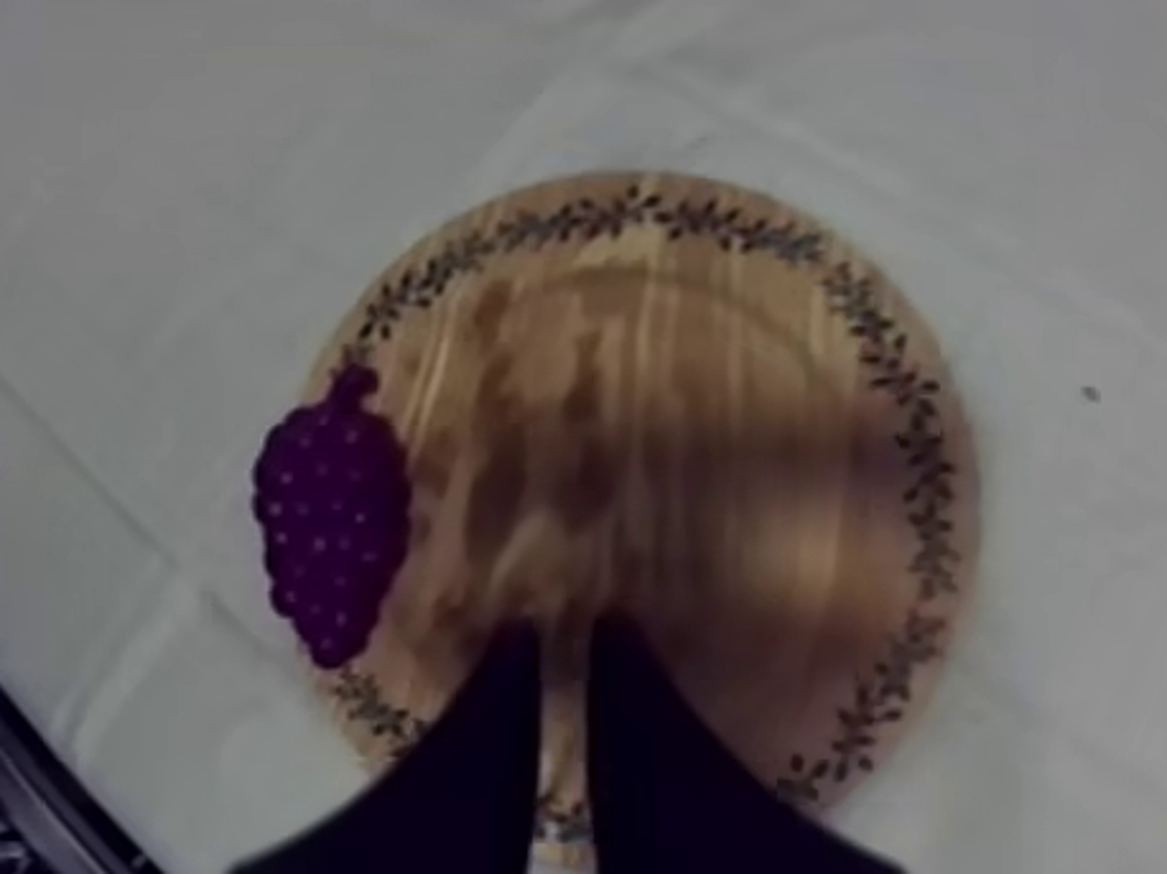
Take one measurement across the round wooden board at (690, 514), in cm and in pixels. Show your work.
Actual span ≈ 23.9 cm
Endpoints: (413, 529), (973, 499)
Apparent span = √((973 - 413)² + (529 - 499)²) = 561 px
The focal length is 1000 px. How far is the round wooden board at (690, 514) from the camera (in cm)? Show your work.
Distance from the camera = focal length · actual span / apparent span = 1000 · 23.9 / 561 = 42.6 cm
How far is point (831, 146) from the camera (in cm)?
44.0
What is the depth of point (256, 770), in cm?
41.8
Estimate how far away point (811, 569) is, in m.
0.395
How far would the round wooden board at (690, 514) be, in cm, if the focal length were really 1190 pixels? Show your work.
Distance from the camera = focal length · actual span / apparent span = 1190 · 23.9 / 561 = 50.7 cm
